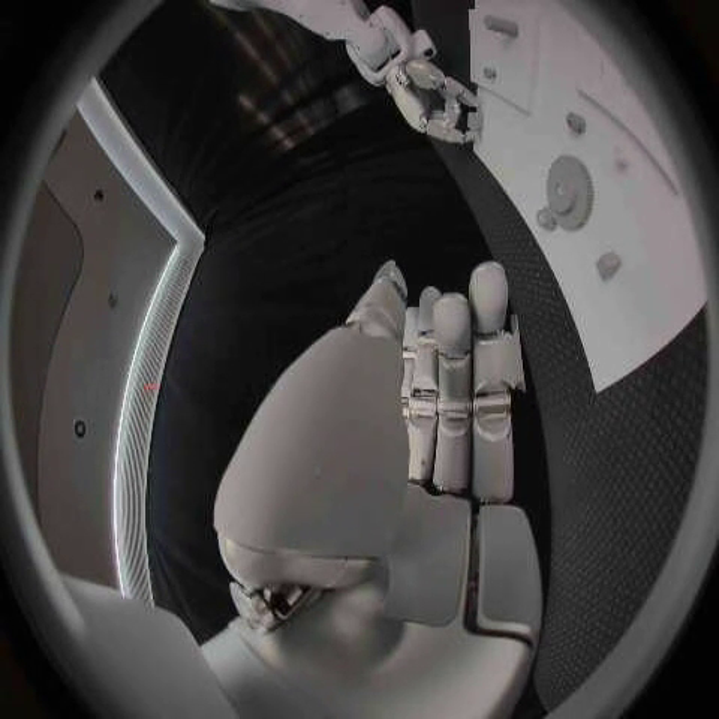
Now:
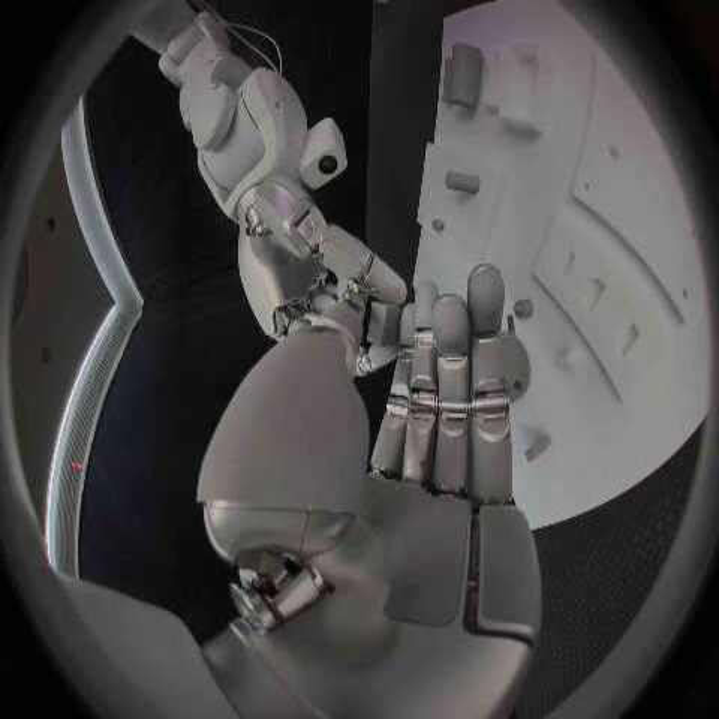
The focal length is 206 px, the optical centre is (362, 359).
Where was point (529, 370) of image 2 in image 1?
[591, 189]
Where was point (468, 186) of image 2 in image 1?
[508, 29]
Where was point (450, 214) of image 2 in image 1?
[498, 61]
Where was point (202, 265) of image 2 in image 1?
[261, 189]
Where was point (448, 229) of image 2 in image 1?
[499, 77]
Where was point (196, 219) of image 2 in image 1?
[249, 146]
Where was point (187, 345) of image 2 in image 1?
[253, 260]
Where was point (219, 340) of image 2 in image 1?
[283, 249]
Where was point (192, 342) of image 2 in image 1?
[257, 256]
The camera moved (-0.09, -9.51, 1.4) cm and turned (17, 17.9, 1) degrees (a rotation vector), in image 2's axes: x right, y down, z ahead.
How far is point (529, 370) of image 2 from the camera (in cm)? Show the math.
Match in image 1: (591, 189)
Lens distortion: too large to triangulate
Depth ~ 15.9 cm
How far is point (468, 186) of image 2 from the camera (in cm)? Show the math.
Match in image 1: (508, 29)
Lens distortion: too large to triangulate
Depth ~ 16.0 cm
